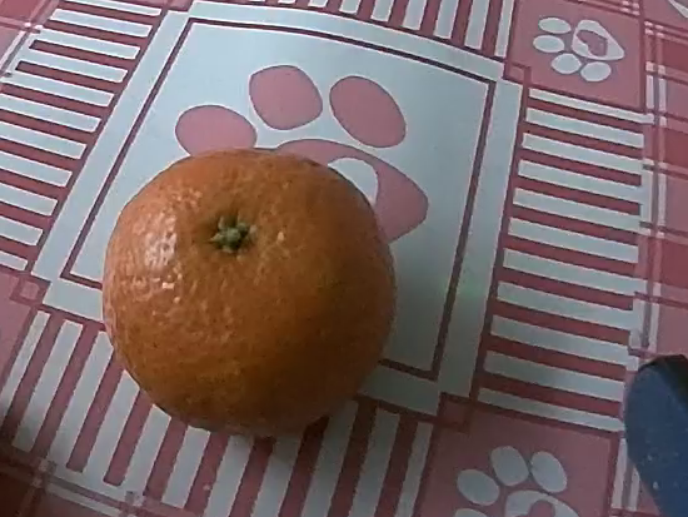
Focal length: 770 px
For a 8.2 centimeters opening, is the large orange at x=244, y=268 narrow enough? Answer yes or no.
yes

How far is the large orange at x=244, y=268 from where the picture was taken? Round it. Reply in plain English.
I'd estimate 9 centimeters.

